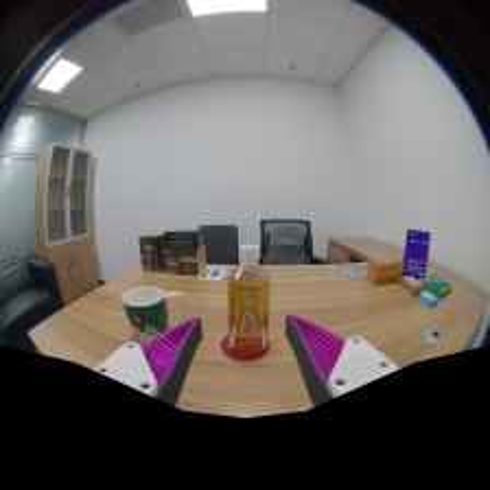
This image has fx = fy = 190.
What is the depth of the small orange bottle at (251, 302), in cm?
28.3
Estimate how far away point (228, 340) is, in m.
0.328
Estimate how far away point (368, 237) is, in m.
1.502
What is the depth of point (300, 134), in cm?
160.4
